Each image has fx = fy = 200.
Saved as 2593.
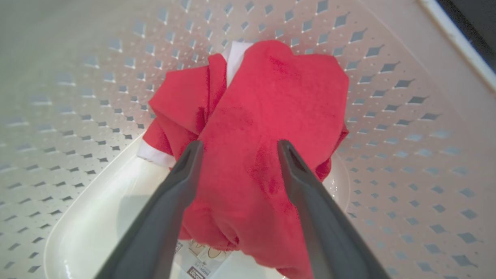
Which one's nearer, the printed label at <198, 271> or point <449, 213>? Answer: Point <449, 213>
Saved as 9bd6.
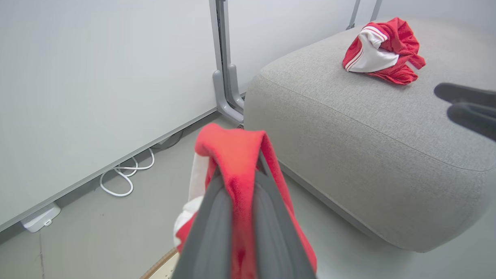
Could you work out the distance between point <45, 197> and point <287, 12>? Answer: 110.6 cm
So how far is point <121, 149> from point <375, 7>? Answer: 147.8 cm
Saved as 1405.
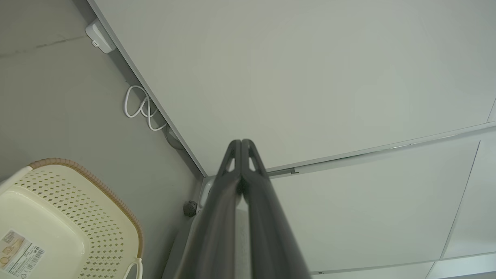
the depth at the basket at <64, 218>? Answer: 41.3 cm
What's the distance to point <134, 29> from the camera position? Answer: 58.3 cm
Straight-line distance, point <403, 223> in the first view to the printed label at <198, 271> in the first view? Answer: 16.7 cm
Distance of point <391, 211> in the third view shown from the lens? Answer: 99.8 cm
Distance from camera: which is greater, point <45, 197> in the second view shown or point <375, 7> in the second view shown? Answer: Point <375, 7> in the second view shown
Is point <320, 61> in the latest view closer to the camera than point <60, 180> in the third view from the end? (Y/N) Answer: N
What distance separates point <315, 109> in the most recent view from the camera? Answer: 71.5 cm
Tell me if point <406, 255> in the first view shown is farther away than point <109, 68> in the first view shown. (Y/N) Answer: Y
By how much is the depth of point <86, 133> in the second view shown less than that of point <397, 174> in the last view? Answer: 30.5 cm
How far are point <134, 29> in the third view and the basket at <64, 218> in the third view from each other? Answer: 53.9 cm
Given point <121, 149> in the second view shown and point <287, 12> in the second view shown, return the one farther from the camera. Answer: Point <287, 12> in the second view shown
